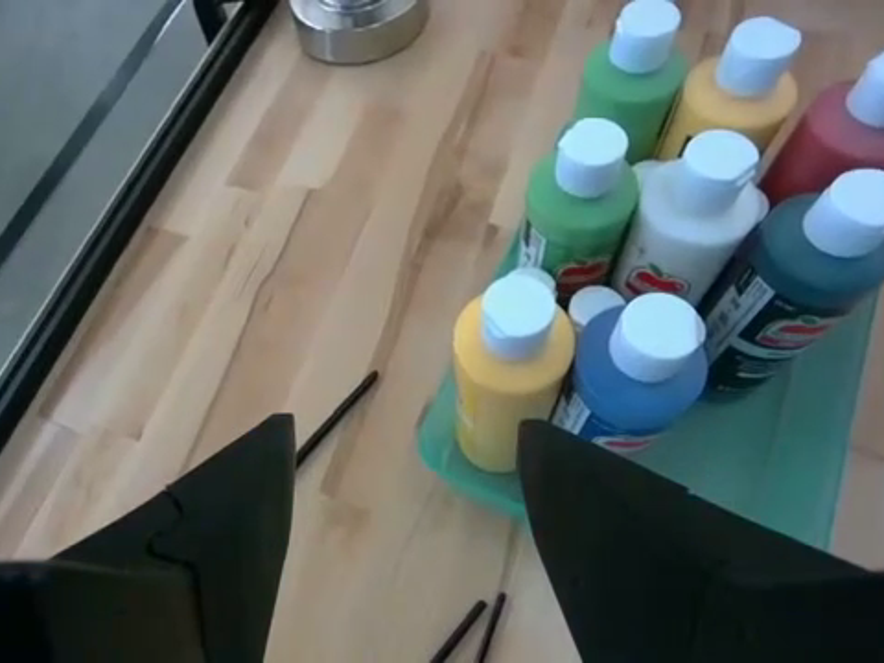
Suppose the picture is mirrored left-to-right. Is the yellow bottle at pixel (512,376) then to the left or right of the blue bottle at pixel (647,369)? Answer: right
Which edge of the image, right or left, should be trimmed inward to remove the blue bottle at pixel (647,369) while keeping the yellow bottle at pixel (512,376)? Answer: right
